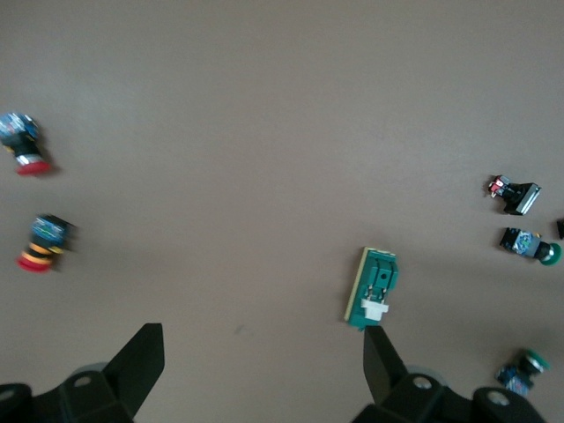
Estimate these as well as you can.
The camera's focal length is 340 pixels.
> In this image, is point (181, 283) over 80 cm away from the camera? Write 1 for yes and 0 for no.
0
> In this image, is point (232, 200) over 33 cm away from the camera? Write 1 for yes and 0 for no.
1
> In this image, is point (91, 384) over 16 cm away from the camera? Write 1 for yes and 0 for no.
0
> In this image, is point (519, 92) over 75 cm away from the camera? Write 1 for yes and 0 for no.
0
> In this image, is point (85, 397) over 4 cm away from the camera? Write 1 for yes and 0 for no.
1
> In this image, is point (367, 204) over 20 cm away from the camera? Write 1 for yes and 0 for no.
1
